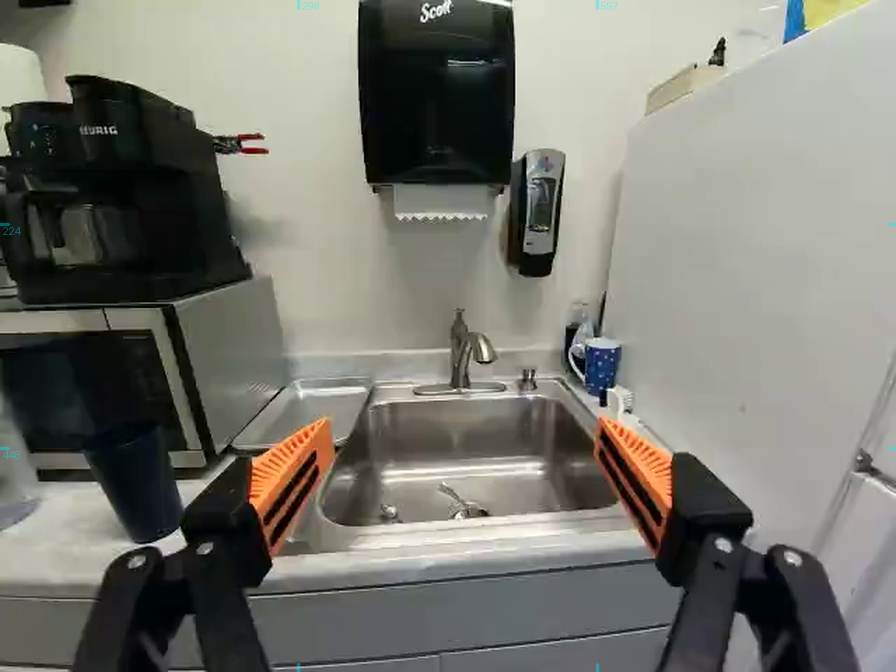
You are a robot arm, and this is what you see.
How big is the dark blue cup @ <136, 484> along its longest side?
6.7 inches
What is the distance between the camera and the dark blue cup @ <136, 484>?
17.6 inches
